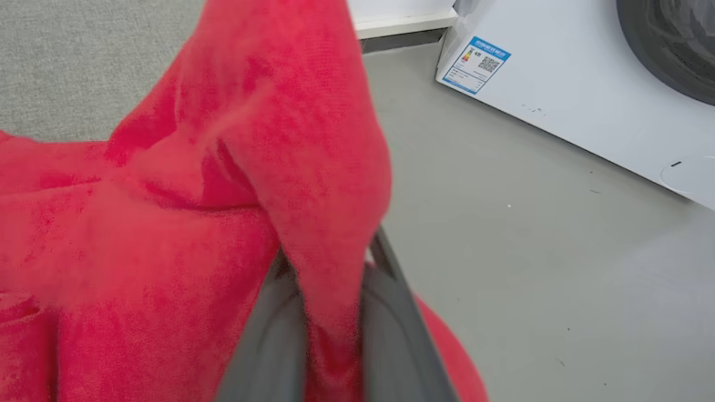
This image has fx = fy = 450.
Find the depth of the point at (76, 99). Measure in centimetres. 22.0 cm
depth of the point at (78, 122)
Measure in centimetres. 21.4 cm
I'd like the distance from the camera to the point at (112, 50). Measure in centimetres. 24.4 cm
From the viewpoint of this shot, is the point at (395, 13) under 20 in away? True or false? False
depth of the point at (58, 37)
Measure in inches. 9.3 in
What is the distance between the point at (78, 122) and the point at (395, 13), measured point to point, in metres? 0.602 m
